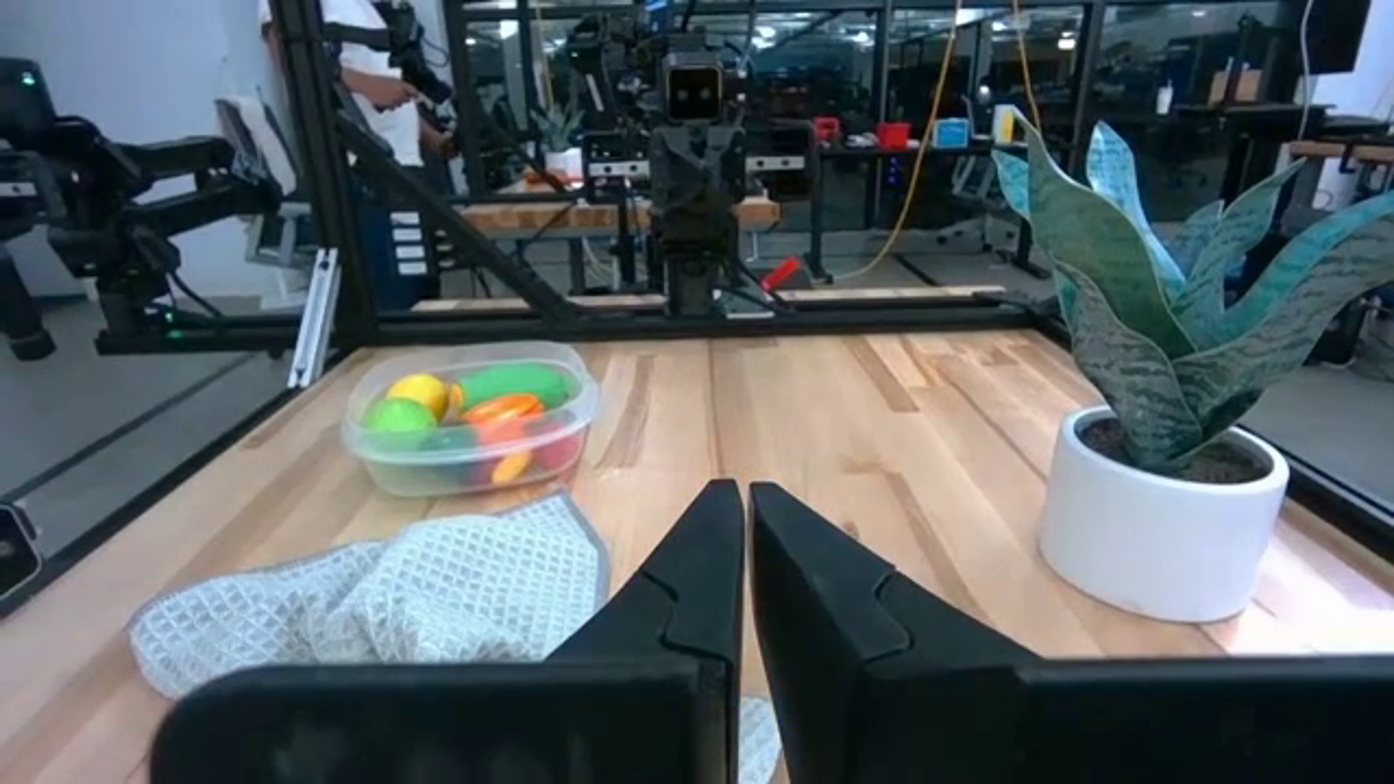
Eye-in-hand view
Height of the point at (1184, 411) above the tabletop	10 cm
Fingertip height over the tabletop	18 cm
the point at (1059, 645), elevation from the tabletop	0 cm
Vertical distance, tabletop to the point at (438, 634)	7 cm
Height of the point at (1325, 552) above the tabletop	0 cm
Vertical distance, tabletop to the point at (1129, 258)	17 cm
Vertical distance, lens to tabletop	24 cm
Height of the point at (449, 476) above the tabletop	2 cm
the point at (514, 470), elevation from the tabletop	2 cm
